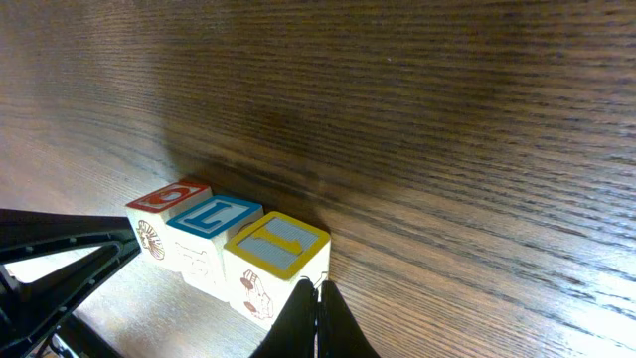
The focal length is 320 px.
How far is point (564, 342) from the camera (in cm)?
9.1
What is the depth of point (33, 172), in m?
0.320
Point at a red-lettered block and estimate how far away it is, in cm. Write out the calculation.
Position in the image: (151, 210)
Endpoints: (145, 257), (176, 183)
Size in pixels = √((176 − 145)² + (257 − 183)²) = 80 px
Actual size ≈ 3.8 cm
Depth = focal length × actual size ÷ size in pixels = 320 × 3.8 ÷ 80 = 15.2 cm
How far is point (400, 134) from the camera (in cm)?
9.5
